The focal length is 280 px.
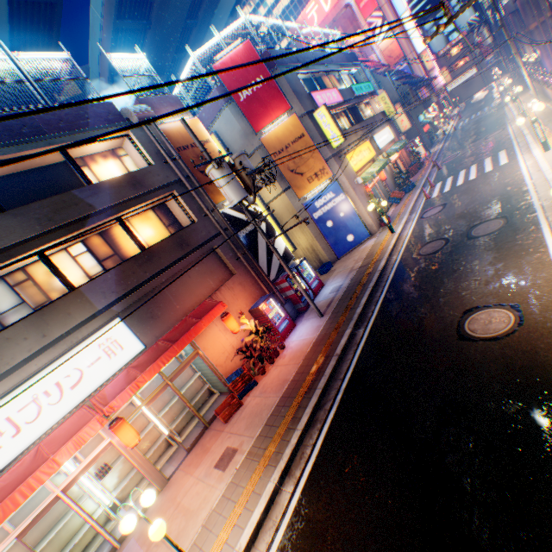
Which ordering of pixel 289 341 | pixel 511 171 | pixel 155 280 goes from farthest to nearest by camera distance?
1. pixel 511 171
2. pixel 289 341
3. pixel 155 280

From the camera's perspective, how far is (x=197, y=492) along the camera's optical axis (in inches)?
308

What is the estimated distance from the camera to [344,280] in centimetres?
1468

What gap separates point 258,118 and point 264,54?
11.7ft

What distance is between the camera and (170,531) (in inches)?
283

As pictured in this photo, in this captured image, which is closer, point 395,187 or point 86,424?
point 86,424

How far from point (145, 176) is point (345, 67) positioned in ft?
72.2

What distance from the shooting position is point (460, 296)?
27.5 feet

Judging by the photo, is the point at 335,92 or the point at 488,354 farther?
the point at 335,92

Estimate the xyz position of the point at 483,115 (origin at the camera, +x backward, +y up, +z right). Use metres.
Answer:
(-33.38, 19.45, 25.08)

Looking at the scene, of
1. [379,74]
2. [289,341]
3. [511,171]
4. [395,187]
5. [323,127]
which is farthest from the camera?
[379,74]

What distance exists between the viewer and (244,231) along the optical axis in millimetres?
14125

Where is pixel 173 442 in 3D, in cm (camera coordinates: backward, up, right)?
(-1074, -650, -398)

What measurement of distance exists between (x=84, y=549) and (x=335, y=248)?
17239mm

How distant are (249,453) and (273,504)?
1.76m

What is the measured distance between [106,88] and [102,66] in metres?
2.01

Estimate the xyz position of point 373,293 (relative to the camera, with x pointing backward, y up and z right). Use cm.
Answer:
(-1186, -76, 421)

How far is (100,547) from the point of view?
27.6ft

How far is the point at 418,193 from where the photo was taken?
20.6m

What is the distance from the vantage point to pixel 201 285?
39.9ft

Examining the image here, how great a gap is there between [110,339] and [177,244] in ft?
14.5

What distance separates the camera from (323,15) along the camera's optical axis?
172ft

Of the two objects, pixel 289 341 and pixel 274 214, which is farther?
pixel 274 214
